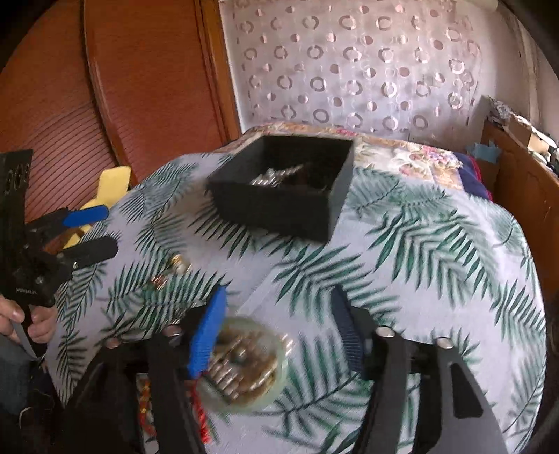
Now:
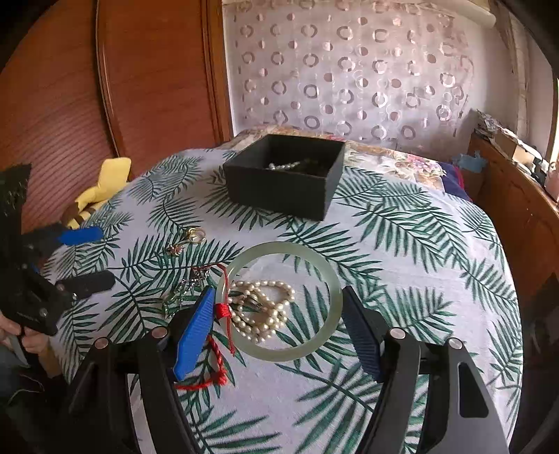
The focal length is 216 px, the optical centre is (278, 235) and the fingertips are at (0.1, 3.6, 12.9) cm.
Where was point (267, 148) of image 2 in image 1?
[263, 153]
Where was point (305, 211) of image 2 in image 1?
[306, 231]
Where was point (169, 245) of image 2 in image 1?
[153, 275]
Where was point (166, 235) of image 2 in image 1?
[151, 262]
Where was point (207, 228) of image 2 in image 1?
[193, 254]
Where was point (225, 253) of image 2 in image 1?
[211, 287]
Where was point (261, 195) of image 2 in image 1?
[253, 214]
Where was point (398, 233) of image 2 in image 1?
[420, 255]
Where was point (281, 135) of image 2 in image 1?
[278, 136]
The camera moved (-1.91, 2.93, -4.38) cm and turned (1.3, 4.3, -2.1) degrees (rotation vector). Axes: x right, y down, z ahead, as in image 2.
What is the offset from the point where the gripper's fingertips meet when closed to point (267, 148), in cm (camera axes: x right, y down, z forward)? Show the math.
Match in image 1: (263, 153)
Lens distortion: small
Without the rotation = (263, 153) rotated by (-1.3, -4.3, 2.1) degrees = (250, 157)
Shift in x = 250 - 267 = -17 px
Pixels from centre = 250 - 278 = -28 px
Depth = (focal length × move right - pixels from centre × move ahead) / shift = (216 × (-1.91) - (-28) × (-4.38)) / (-17) = (-412.56 - 122.64) / (-17) = -535.2 / (-17) = 31.5 cm
Right of the camera ≈ -1.7 cm
Down from the camera ≈ -13.4 cm
From the fingertips = (right, down, depth) - fingertips = (-1.7, -13.4, 31.5) - (0.1, 3.6, 12.9) = (-1.8, -17.0, 18.6) cm
If I closed now, would that point be between the fingertips? no
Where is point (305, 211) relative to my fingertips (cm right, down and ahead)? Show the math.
Match in image 1: (306, 231)
Lens distortion: small
Without the rotation = (306, 231) rotated by (-1.3, -4.3, 2.1) degrees = (290, 237)
Shift in y = 237 - 211 = 26 px
Pixels from centre = 237 - 235 = 2 px
Depth = (focal length × move down - pixels from centre × move ahead) / shift = (216 × 2.93 - 2 × (-4.38)) / 26 = (632.88 - (-8.76)) / 26 = 641.64 / 26 = 24.7 cm
Right of the camera = (x - centre x) × depth / focal length = (305 - 278) × 24.7 / 216 = 3.1 cm
Down from the camera = (y - centre y) × depth / focal length = (211 - 235) × 24.7 / 216 = -2.7 cm
From the fingertips = (right, down, depth) - fingertips = (3.1, -2.7, 24.7) - (0.1, 3.6, 12.9) = (3.0, -6.3, 11.8) cm
If I closed now, would that point be between the fingertips? no
